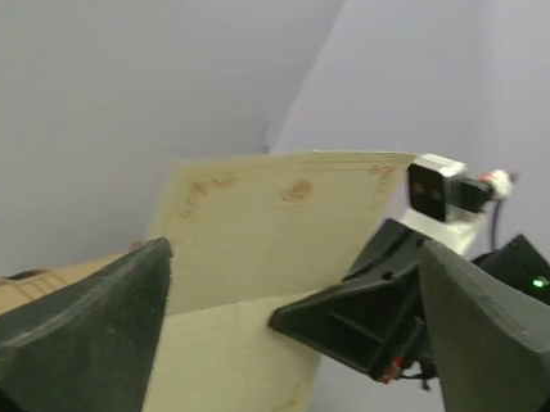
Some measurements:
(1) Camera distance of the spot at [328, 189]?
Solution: 26.0 centimetres
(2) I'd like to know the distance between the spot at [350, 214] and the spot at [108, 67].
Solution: 55.7 centimetres
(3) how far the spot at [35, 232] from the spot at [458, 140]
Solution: 68.1 centimetres
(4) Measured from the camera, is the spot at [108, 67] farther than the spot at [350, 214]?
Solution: yep
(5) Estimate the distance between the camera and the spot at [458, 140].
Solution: 80.3 centimetres
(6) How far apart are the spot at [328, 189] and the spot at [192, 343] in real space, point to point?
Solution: 11.2 centimetres
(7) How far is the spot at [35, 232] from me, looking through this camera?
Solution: 79.8 centimetres
